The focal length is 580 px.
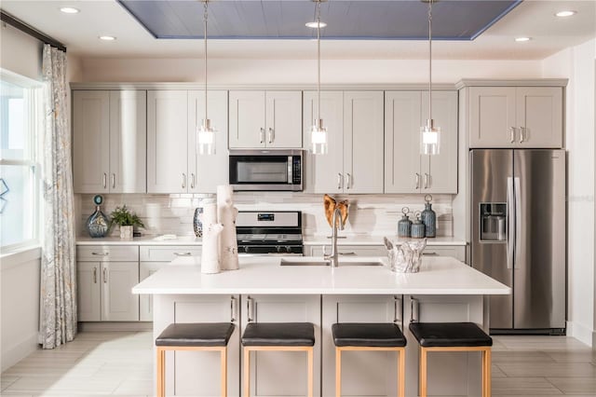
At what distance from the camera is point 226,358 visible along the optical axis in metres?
3.09

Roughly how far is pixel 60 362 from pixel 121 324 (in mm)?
947

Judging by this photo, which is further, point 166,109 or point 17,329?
point 166,109

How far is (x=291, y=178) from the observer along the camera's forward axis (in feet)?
17.7

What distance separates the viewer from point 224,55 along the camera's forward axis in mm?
5508

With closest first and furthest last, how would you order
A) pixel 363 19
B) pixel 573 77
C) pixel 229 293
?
1. pixel 229 293
2. pixel 363 19
3. pixel 573 77

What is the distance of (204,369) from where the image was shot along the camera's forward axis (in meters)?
3.39

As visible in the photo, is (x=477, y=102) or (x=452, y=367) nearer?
(x=452, y=367)

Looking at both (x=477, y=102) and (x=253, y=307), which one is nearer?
(x=253, y=307)

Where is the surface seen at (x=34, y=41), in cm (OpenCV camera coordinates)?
(-210, -125, 461)

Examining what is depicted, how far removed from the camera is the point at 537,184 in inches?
202

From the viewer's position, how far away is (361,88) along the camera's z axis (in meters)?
5.42

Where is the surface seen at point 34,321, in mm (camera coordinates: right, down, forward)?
(-2122, 995, 4645)

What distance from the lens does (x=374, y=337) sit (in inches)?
118

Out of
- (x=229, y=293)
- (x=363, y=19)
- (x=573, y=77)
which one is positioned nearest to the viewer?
(x=229, y=293)

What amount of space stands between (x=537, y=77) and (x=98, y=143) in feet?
14.1

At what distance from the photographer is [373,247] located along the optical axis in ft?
17.2

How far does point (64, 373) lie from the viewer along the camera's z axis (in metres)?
4.13

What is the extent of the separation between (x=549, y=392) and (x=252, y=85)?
3504mm

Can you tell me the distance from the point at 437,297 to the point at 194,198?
3112 mm

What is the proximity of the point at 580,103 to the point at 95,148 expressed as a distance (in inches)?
173

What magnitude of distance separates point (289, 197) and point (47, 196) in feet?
7.32

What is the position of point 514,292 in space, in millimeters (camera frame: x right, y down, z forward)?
(1930, 834, 5133)
